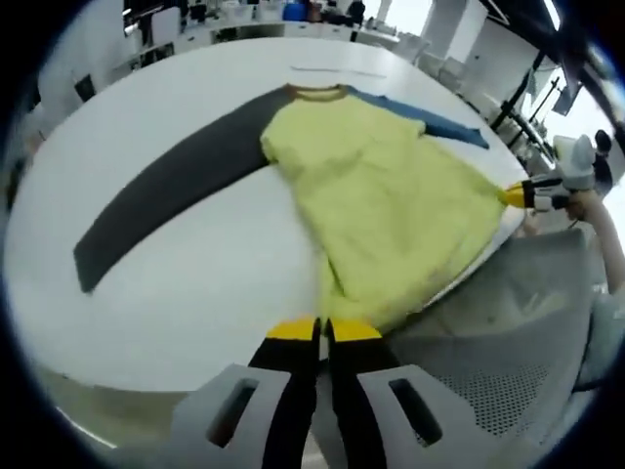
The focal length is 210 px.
spatial distance the surface at (447, 289) to the long-sleeved shirt at (391, 205) (m) = 0.119
real distance the wide white tabletop at (195, 283) to the surface at (389, 124) (m) = 0.381
the long-sleeved shirt at (391, 205) or the wide white tabletop at (195, 283) in front = wide white tabletop
deeper object, the surface at (169, 333) vs the surface at (447, 289) = surface at (447, 289)
the surface at (389, 124) or the surface at (235, 204) nearer camera = surface at (235, 204)
the surface at (278, 130) or the surface at (280, 213) farther away = surface at (278, 130)
3D distance between the surface at (235, 204) and the surface at (479, 161) (m) = 0.505
the surface at (479, 161) depth (from camera) (m) = 0.363
